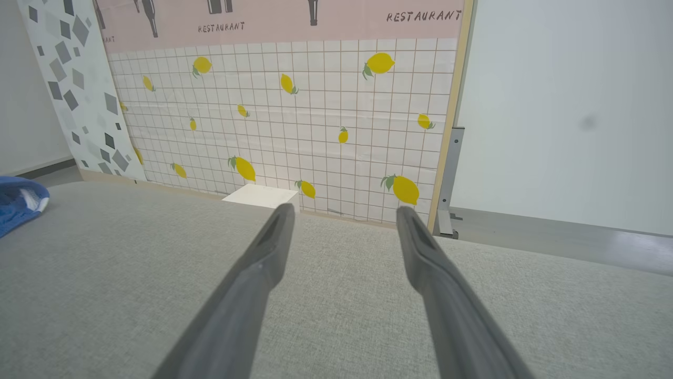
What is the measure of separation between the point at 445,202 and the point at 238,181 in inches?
30.59

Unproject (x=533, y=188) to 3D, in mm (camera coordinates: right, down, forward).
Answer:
(646, 5, 838)

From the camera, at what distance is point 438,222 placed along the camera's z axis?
2.761 ft

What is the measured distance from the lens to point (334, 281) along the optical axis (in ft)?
0.792

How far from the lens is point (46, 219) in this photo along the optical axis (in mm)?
342

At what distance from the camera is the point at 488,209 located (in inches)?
35.99

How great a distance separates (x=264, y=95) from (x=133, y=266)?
2.281 feet

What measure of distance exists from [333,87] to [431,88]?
0.273m

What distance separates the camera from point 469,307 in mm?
64

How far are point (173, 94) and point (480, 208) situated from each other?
119.3 centimetres

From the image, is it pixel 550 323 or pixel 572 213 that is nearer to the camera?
pixel 550 323

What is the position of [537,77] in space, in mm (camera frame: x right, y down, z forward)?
(570, -310, 720)

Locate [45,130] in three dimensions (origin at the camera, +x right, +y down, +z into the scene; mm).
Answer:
(-1788, -344, 1519)

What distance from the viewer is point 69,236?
0.303 meters

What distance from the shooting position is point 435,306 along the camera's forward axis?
0.071m

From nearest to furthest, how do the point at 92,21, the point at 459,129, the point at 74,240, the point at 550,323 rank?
the point at 550,323 → the point at 74,240 → the point at 459,129 → the point at 92,21

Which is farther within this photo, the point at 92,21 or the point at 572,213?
the point at 92,21

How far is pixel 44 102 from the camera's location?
148.6 cm

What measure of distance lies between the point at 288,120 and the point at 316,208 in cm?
32.1

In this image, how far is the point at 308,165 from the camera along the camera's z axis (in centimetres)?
89.0

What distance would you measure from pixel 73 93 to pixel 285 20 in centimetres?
113.9

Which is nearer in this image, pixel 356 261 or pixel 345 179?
pixel 356 261

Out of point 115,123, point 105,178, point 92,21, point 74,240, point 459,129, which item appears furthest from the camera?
point 105,178
